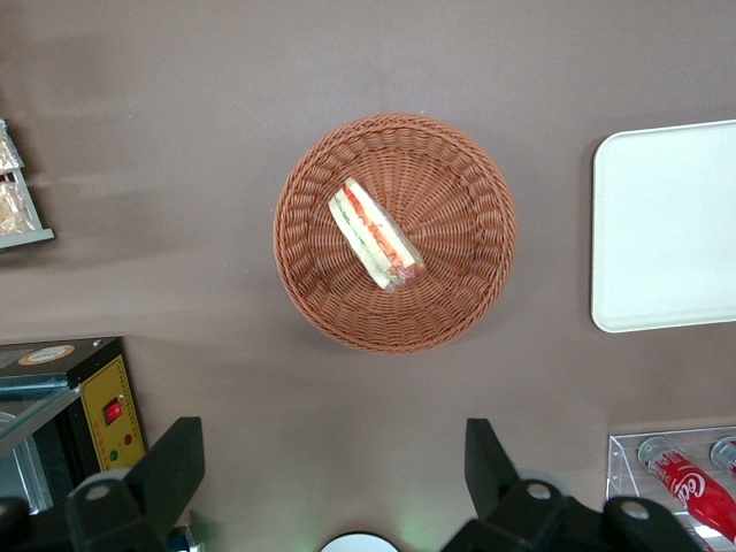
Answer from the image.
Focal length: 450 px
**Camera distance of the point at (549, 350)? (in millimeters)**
Maybe 630 mm.

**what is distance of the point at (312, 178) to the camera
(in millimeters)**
Somewhere near 538 mm.

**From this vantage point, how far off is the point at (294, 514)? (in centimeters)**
The point at (294, 514) sits about 70.5 cm away.

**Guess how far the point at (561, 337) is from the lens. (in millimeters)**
Roughly 625 mm from the viewpoint.

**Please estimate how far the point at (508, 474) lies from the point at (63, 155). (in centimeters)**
Roughly 66.4 cm.

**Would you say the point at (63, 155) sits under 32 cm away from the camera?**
No.

